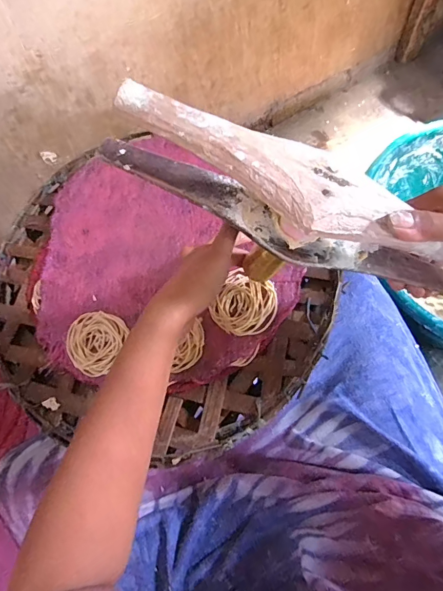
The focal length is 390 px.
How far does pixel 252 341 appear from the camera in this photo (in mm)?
422

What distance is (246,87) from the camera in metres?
0.818

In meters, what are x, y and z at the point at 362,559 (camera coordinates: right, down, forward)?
(0.129, 0.242, 0.348)

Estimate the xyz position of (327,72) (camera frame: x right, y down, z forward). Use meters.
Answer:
(0.244, -0.509, 0.896)

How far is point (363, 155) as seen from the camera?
0.897 meters

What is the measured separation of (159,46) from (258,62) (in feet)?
0.722

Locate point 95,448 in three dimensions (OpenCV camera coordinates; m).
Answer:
(-0.092, 0.113, 0.293)

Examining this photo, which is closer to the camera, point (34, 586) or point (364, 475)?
point (34, 586)

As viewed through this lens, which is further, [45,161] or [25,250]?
[45,161]

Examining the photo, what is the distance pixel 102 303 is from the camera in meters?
0.462

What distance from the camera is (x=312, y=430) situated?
1.587 feet

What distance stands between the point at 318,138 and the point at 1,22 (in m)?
0.649

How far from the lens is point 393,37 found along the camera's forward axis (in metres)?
0.927

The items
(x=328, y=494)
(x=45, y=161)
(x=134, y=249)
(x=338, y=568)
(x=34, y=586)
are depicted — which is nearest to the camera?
(x=34, y=586)

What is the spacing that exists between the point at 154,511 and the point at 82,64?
2.097ft

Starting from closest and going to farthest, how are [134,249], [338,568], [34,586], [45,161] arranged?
[34,586] → [338,568] → [134,249] → [45,161]

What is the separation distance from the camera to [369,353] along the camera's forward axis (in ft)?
1.628

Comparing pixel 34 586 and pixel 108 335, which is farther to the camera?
pixel 108 335

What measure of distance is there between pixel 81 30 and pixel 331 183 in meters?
0.517

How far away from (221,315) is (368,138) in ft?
2.344

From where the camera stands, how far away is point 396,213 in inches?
10.32

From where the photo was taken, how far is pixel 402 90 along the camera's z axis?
96.3 centimetres

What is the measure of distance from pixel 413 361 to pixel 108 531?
402 mm
